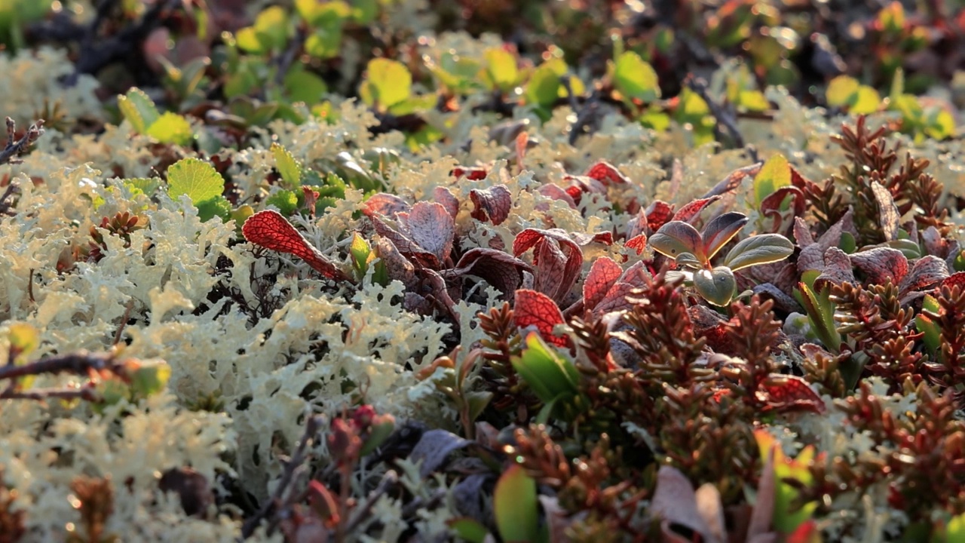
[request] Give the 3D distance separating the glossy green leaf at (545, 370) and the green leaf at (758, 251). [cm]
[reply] 6.2 cm
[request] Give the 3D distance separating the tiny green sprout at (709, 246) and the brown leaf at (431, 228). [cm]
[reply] 6.5 cm
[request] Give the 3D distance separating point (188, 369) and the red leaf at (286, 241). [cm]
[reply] 4.0 cm
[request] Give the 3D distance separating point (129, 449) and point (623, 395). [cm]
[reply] 9.7 cm
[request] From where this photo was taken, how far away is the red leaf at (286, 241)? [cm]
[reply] 33.0 cm
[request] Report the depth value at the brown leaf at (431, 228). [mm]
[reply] 342 mm
